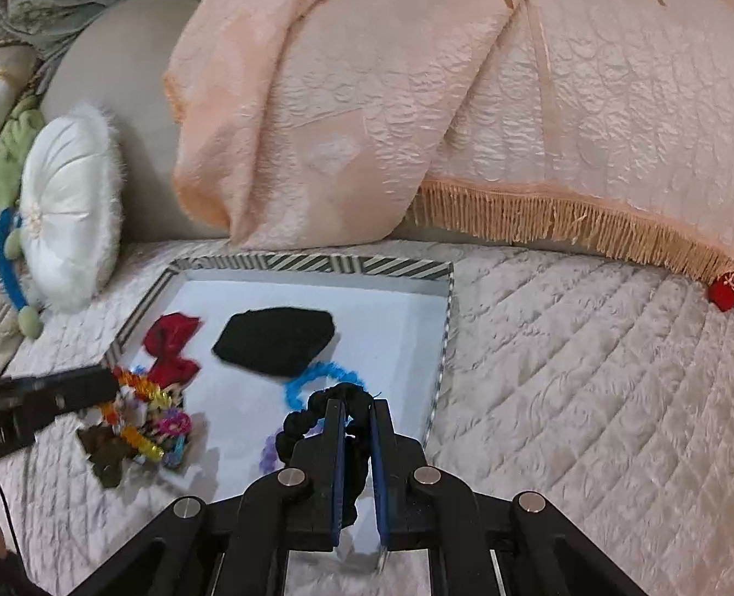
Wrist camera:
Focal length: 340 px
range to the surface at (414, 289) (centimeters): 29.2
shallower of the quilted cream bedspread @ (593, 402) and the peach fringed blanket @ (456, 101): quilted cream bedspread
range to the surface at (218, 307) (centimeters): 33.9
farther from viewpoint the surface at (148, 470) vs the surface at (191, 310): surface at (191, 310)
the surface at (250, 134) z distance from camera (centimeters): 31.0
